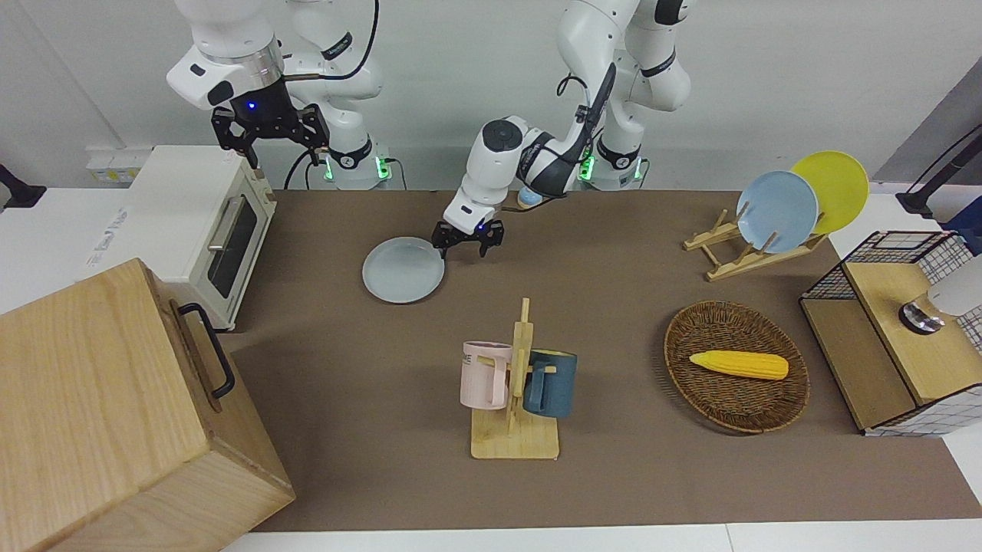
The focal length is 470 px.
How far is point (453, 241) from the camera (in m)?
0.995
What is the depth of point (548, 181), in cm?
85.4
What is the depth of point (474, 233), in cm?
95.3
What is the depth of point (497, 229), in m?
1.005
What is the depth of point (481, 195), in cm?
86.1
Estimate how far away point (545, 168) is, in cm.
85.1
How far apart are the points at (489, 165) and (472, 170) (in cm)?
4.4
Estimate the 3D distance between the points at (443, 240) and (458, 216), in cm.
15.6
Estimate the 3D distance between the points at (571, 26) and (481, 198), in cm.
33.1
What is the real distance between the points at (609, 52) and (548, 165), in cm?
21.9
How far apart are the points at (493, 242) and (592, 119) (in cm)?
34.0
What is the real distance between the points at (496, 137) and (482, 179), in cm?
7.8
